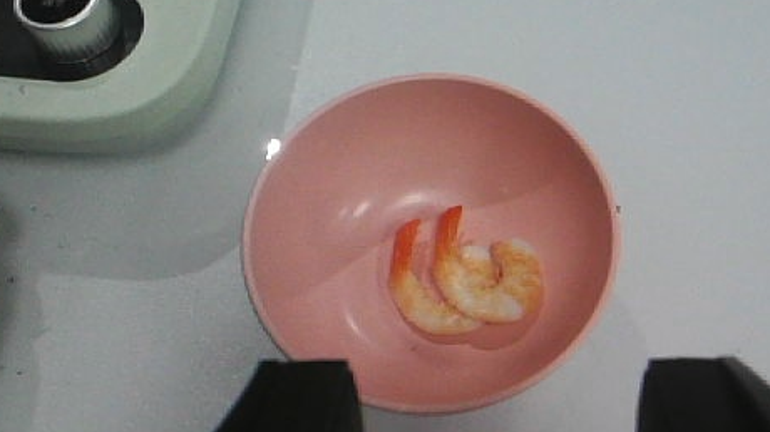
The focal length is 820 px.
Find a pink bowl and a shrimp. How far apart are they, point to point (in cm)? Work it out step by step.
Pink bowl: pixel (405, 148), depth ≈ 34.8 cm
Shrimp: pixel (494, 285), depth ≈ 33.4 cm
Gap across the image ≈ 6.8 cm
Depth gap = 34.8 − 33.4 = 1.4 cm
Straight-line distance = √(gap across the image² + depth gap²) = √(6.8² + 1.4²) = 6.9 cm
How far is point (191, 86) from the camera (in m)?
0.336
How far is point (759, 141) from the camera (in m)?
0.388
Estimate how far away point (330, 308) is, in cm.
32.9
